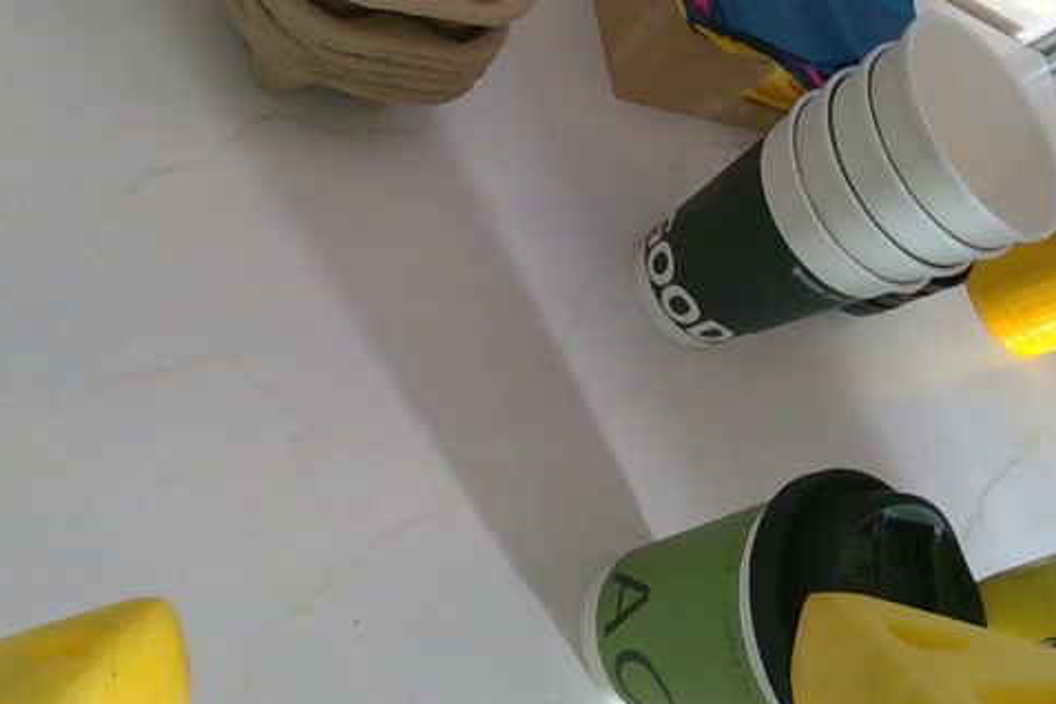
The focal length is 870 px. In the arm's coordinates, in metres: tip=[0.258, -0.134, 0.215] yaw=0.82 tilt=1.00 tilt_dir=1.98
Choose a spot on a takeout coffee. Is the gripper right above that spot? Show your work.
Takeout coffee: at (696, 618)
Spot straight below the gripper: (124, 694)
Gap right in the picture ~ 0.151 m
Gap up in the picture ~ 0.021 m
Picture right, in the arm's axes = (cos(yaw), sin(yaw)) = (cos(0.82), sin(0.82)) = (0.682, 0.731)
Picture up, in the arm's axes = (-sin(yaw), cos(yaw)) = (-0.731, 0.682)
Move = gap right * picture right + gap up * picture up = 0.151 * (0.682, 0.731) + 0.021 * (-0.731, 0.682) = (0.088, 0.125) m
Goal = tip + move = (0.258, -0.134) + (0.088, 0.125) = (0.346, -0.009) m
Distance to move = sqrt(0.088**2 + 0.125**2) = 0.153 m
Lined up (within 0.02 m)? 0.153 >= 0.02, so no
